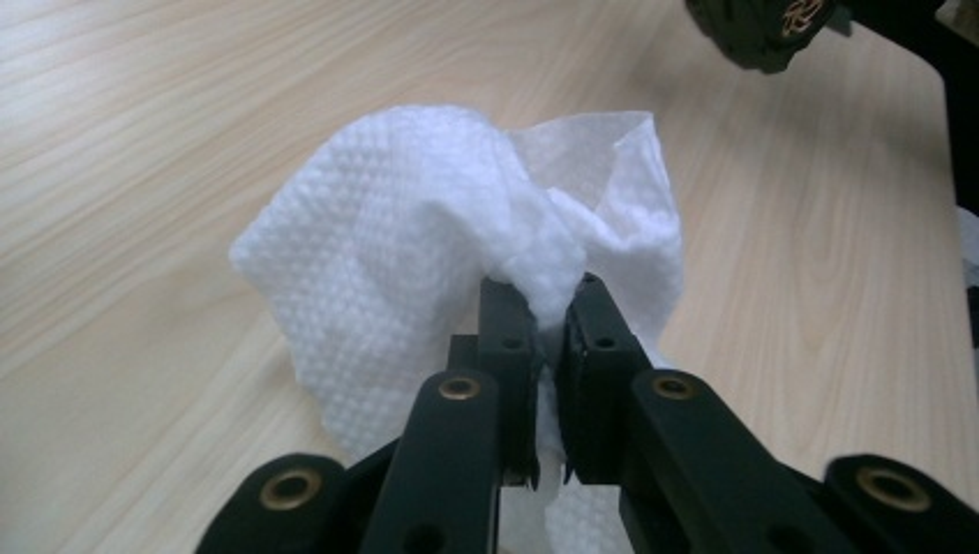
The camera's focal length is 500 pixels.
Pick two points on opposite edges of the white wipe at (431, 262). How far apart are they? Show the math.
Actual size ≈ 8.4 cm
Edges: (277, 318), (666, 179)
Size in pixels = √((666 - 277)² + (318 - 179)²) = 413 px
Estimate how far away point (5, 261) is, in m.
0.131
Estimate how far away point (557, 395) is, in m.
0.086
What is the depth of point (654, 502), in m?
0.067
